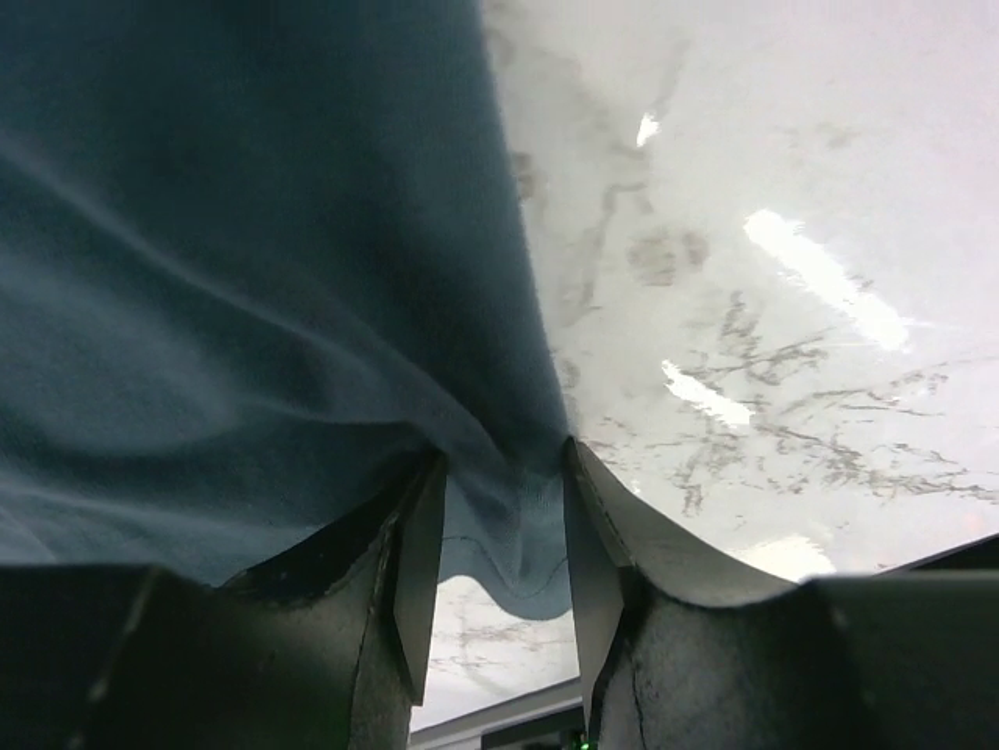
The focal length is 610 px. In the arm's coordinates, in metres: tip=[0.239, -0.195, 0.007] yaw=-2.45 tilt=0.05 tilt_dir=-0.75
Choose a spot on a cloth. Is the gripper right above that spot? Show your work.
Cloth: at (269, 289)
Where the gripper would land: (501, 453)
Gap right in the image ≈ -0.039 m
Gap up in the image ≈ 0.057 m
Image right, in the arm's axes = (cos(yaw), sin(yaw)) = (cos(-2.45), sin(-2.45)) = (-0.770, -0.638)
Image up, in the arm's axes = (-sin(yaw), cos(yaw)) = (0.638, -0.770)
Move = gap right × image right + gap up × image up = -0.039 × (-0.770, -0.638) + 0.057 × (0.638, -0.770) = (0.066, -0.019) m
Target = tip + move = (0.239, -0.195) + (0.066, -0.019) = (0.305, -0.214) m
Length of the move = √(0.066² + (-0.019)²) = 0.069 m
Lined up (within 0.02 m)? 0.069 ≥ 0.02, so no
